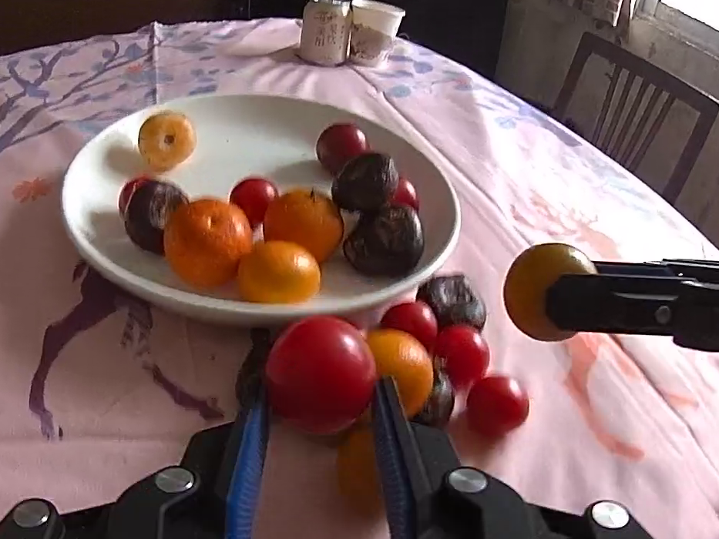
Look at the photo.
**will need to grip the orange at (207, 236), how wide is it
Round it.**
4 centimetres

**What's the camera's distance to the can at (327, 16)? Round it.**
55 centimetres

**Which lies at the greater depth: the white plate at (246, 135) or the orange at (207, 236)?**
The white plate

